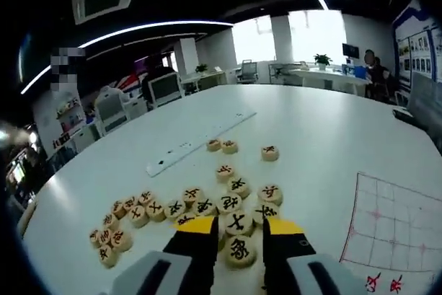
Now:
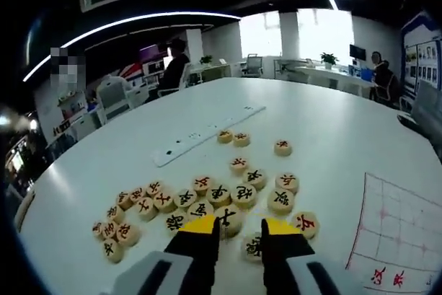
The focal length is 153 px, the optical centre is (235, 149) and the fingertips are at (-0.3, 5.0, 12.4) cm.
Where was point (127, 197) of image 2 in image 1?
[121, 206]
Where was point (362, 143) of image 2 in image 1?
[355, 142]
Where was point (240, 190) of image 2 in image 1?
[225, 200]
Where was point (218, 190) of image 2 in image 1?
[204, 204]
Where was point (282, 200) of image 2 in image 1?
[265, 208]
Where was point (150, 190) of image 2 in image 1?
[142, 198]
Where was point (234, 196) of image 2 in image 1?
[221, 207]
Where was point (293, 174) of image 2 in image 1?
[275, 184]
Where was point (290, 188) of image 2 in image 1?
[273, 200]
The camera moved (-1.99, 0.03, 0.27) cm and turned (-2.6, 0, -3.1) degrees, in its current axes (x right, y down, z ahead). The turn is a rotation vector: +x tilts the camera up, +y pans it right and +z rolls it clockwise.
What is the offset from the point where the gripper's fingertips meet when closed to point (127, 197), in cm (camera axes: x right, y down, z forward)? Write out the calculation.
Match in image 1: (121, 206)
Lens distortion: too large to triangulate
Estimated depth ≈ 15.7 cm
Right of the camera ≈ -14.2 cm
Down from the camera ≈ 6.3 cm
From the fingertips = (right, down, depth) − fingertips = (-14.2, 6.3, 15.7) − (-0.3, 5.0, 12.4) = (-13.9, 1.3, 3.3) cm
Between the fingers? no
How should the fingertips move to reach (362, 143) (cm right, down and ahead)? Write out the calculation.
Match in image 1: (355, 142)
Lens distortion: too large to triangulate
Estimated depth ≈ 21.4 cm
Right of the camera ≈ 24.0 cm
Down from the camera ≈ -1.0 cm
From the fingertips = (right, down, depth) − fingertips = (24.0, -1.0, 21.4) − (-0.3, 5.0, 12.4) = (24.3, -6.0, 9.0) cm
Between the fingers? no
